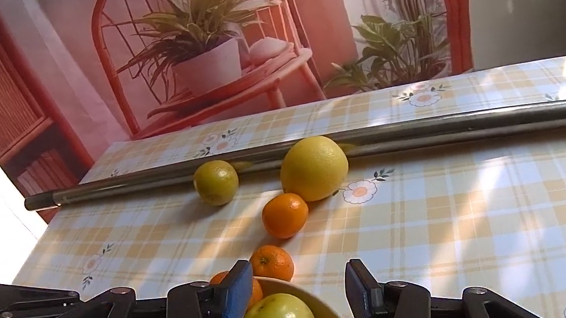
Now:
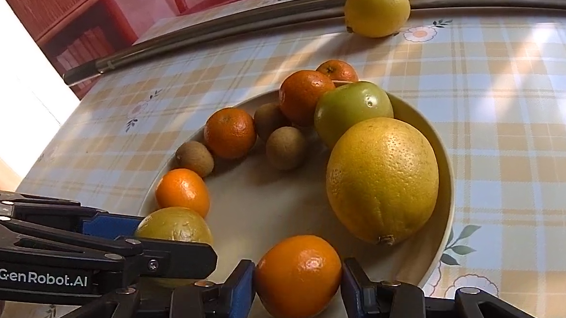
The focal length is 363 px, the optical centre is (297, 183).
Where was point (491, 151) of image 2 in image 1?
out of view
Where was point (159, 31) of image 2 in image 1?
[110, 162]
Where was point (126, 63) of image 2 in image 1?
[80, 200]
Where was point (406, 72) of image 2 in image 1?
[344, 247]
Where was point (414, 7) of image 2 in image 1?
[355, 156]
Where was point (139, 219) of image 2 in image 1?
out of view
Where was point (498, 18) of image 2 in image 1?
[443, 160]
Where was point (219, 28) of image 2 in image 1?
[163, 177]
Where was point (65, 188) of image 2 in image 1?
out of view
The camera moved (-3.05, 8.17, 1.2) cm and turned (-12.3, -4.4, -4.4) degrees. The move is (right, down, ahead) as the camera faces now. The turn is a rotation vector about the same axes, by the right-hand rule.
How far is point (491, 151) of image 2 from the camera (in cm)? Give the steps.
In image 1: out of view, so can't triangulate
Estimated depth ≈ 19.7 cm
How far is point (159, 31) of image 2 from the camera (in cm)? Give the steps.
In image 1: (110, 162)
Lens distortion: too large to triangulate
Estimated depth ≈ 56.7 cm
